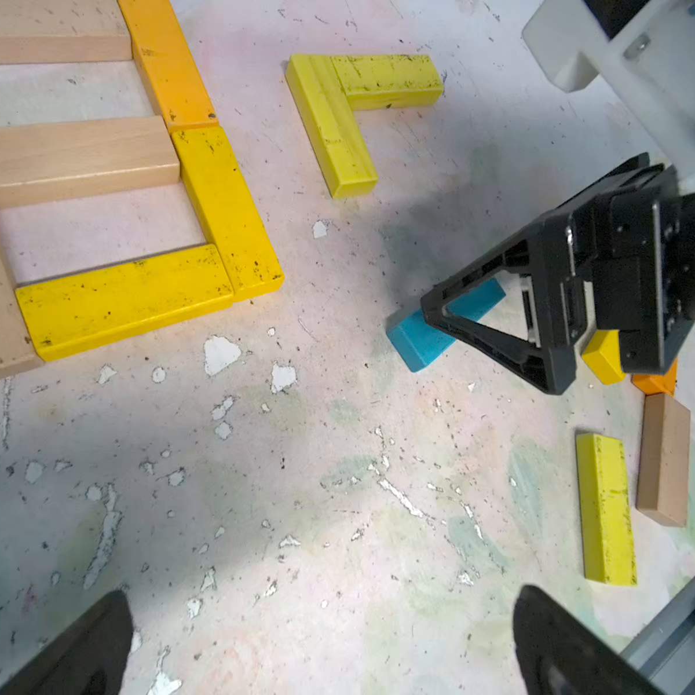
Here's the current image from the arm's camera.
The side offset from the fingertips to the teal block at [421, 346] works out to 5.7 centimeters to the right.
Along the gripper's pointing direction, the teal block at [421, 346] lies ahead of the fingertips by 14.2 centimeters.
